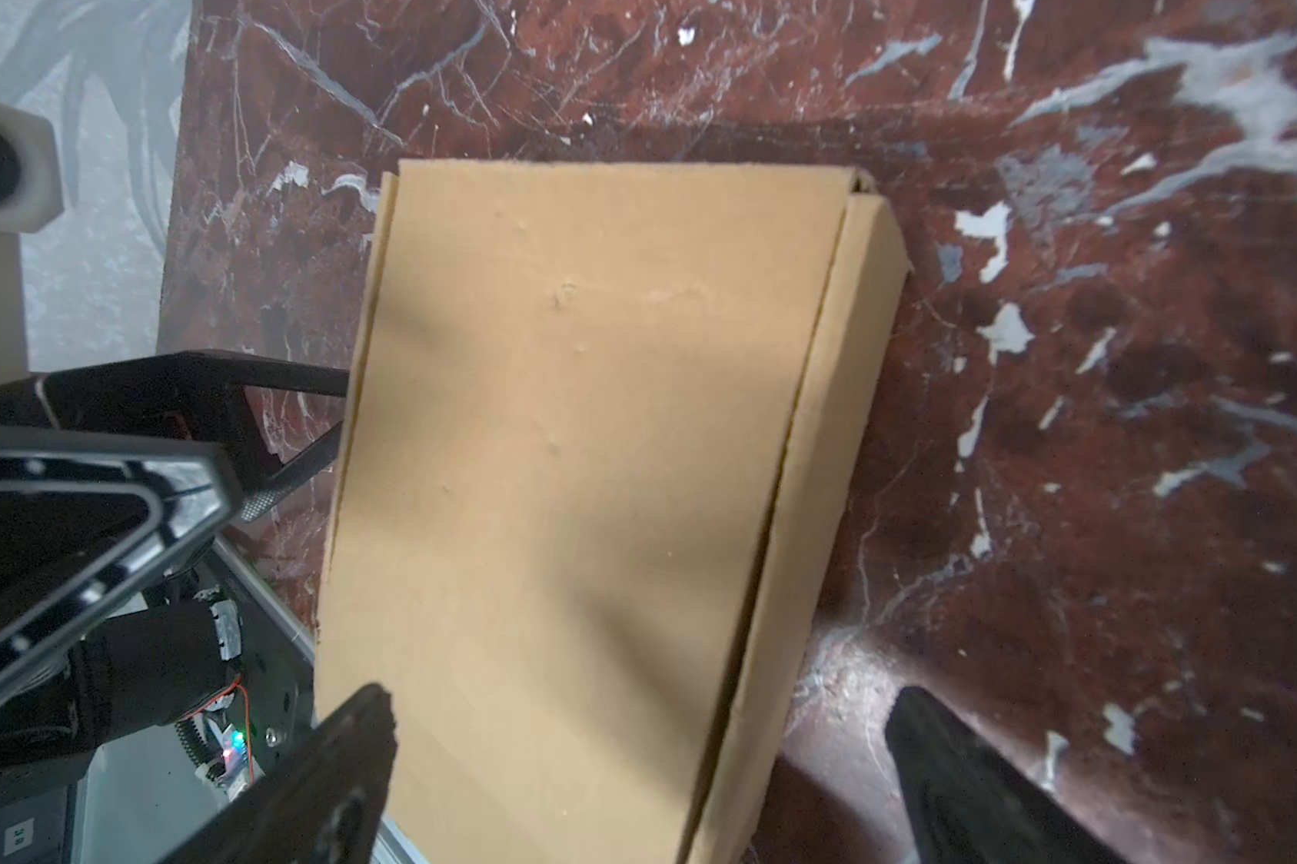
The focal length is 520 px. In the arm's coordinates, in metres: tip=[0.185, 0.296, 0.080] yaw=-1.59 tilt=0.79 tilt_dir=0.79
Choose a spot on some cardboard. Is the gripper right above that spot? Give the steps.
Cardboard: pixel (625, 330)
Spot straight below the gripper: (681, 670)
Error right in the image ≈ -0.012 m
Error up in the image ≈ 0.069 m
Image right, in the arm's axes = (cos(yaw), sin(yaw)) = (cos(-1.59), sin(-1.59)) = (-0.019, -1.000)
Image up, in the arm's axes = (-sin(yaw), cos(yaw)) = (1.000, -0.019)
Move = error right × image right + error up × image up = -0.012 × (-0.019, -1.000) + 0.069 × (1.000, -0.019) = (0.069, 0.011) m
New position = tip + move = (0.185, 0.296) + (0.069, 0.011) = (0.254, 0.307) m
Length of the move = √(0.069² + 0.011²) = 0.070 m
Lined up (within 0.02 m)? 0.070 ≥ 0.02, so no
